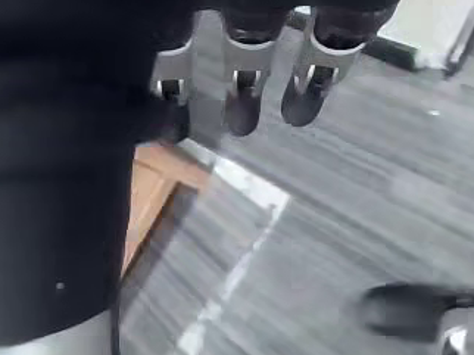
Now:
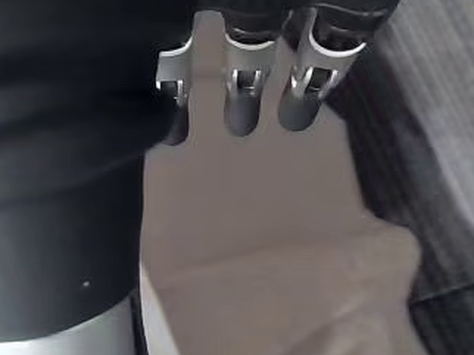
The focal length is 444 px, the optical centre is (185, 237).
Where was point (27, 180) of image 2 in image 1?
on the gripper
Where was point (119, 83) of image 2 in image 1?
on the gripper
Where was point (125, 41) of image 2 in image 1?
on the gripper
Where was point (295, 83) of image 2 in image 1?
on the gripper
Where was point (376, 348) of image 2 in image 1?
out of view
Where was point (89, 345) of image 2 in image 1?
on the gripper
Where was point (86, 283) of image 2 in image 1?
on the gripper
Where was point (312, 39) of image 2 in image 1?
on the gripper
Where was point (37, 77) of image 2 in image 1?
on the gripper
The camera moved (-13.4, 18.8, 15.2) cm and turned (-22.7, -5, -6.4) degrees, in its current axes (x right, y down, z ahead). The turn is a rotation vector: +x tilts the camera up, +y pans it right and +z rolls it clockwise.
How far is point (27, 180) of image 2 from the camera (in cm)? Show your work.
Match in image 1: it moves with the camera, so can't triangulate
Estimated depth ~ 5.4 cm
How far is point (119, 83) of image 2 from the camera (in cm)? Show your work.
Match in image 1: it moves with the camera, so can't triangulate
Estimated depth ~ 5.6 cm
